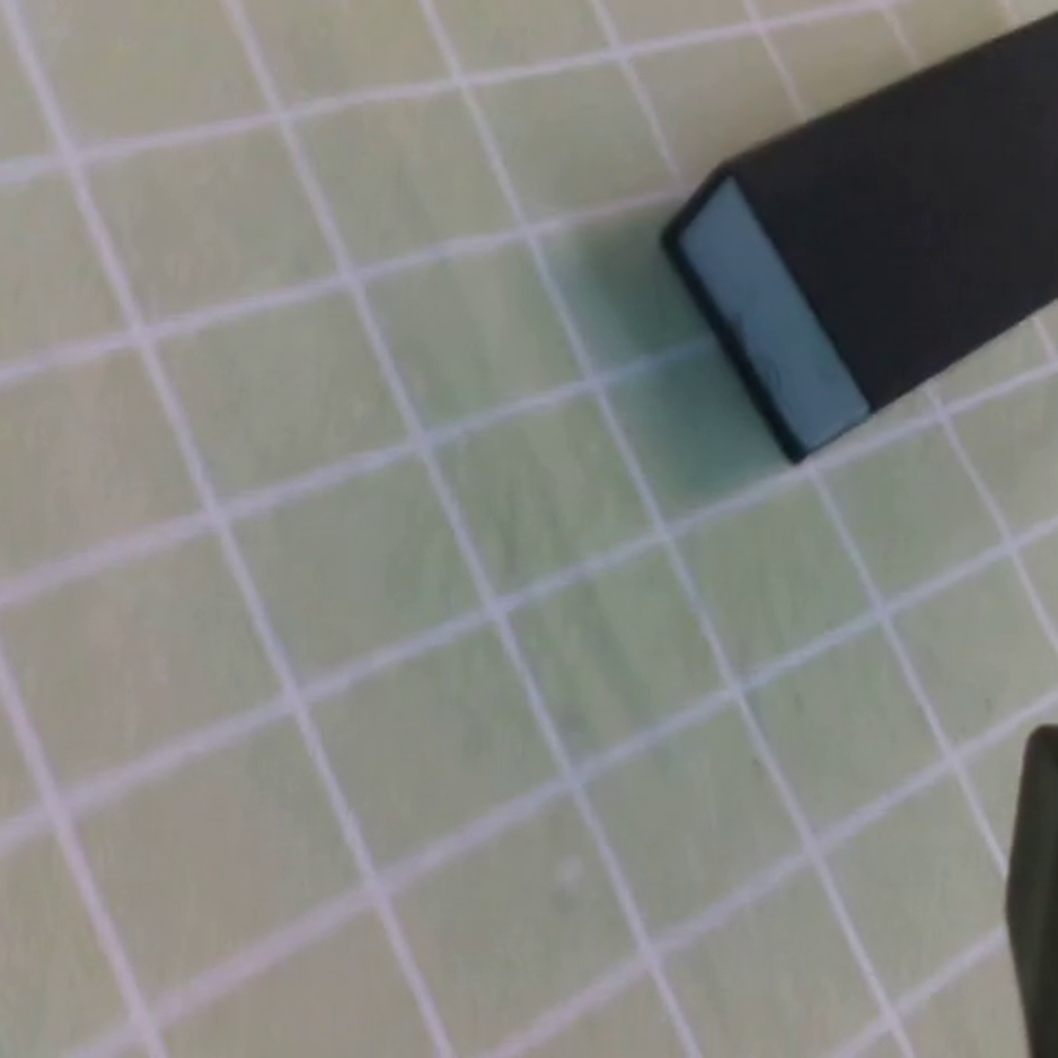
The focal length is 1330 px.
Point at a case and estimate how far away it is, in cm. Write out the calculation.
Location: (962, 210)
Edges: (883, 89), (1027, 316)
Apparent span = sqrt((1027 - 883)**2 + (316 - 89)**2) = 269 px
Physical span ~ 6.7 cm
Depth = focal length * physical span / apparent span = 1330 * 6.7 / 269 = 33.1 cm
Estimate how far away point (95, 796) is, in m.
0.255
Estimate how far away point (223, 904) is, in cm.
25.8
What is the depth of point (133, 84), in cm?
30.0
